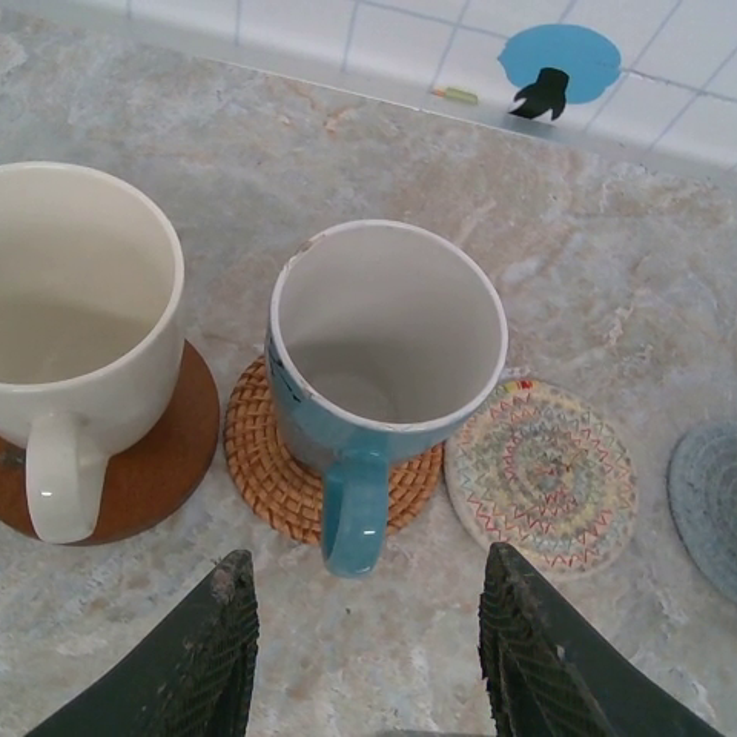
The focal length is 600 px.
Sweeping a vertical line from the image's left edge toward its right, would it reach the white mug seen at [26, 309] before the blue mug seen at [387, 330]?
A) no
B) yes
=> B
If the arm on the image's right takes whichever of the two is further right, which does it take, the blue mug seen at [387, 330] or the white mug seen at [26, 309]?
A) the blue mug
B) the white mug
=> A
